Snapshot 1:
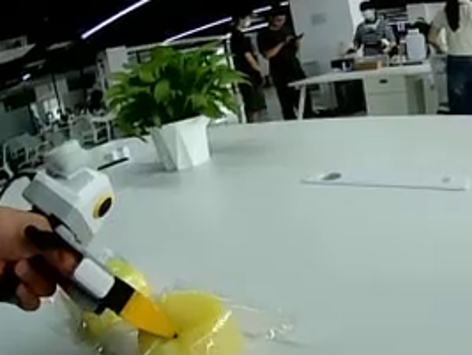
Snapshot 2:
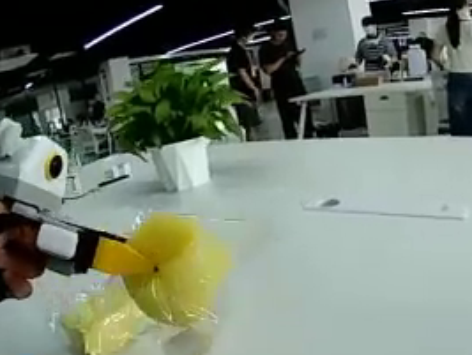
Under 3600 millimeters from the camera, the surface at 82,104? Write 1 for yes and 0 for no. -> 0
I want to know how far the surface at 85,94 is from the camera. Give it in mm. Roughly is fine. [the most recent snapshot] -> About 5997 millimeters.
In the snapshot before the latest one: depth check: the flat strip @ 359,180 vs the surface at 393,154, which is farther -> The surface at 393,154.
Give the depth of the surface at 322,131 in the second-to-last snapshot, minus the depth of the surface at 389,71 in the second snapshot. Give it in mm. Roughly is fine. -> -2817 millimeters.
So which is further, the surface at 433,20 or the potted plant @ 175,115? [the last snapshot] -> The surface at 433,20.
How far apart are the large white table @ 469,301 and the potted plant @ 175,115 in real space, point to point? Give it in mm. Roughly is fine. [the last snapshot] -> About 746 millimeters.
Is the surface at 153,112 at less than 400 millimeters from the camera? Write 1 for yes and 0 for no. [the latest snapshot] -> 0
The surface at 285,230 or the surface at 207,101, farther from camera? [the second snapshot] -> The surface at 207,101.
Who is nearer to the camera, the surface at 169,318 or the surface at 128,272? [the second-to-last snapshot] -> The surface at 169,318.
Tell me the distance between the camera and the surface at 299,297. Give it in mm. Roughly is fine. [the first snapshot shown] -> About 355 millimeters.
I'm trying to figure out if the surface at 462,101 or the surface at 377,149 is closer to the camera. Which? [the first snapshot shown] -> The surface at 377,149.
